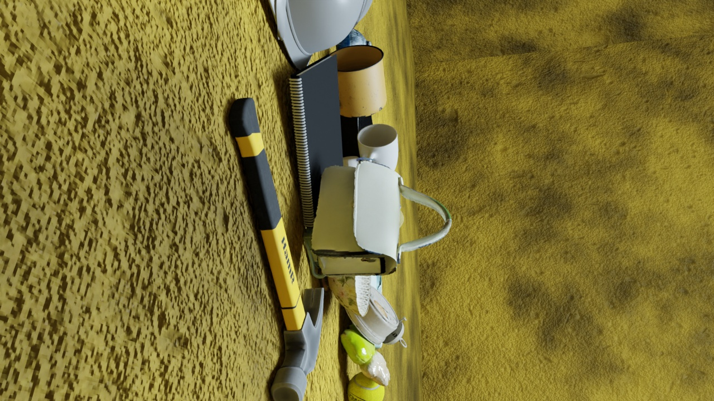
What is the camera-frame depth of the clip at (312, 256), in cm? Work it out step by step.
Edges: (305, 228), (319, 279)
True size parallel to the image plane: about 7.4 cm
Size in the image = sqrt((319 - 305)^2 + (279 - 228)^2) = 53 px
Focal length: about 510 px
Distance = focal length * true size / size in the image = 510 * 7.4 / 53 = 71.2 cm
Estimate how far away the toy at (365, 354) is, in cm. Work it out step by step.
Edges: (343, 331), (388, 382)
True size parallel to the image plane: about 11.8 cm
Size in the image = sqrt((388 - 343)^2 + (382 - 331)^2) = 68 px
Distance = focal length * true size / size in the image = 510 * 11.8 / 68 = 88.5 cm
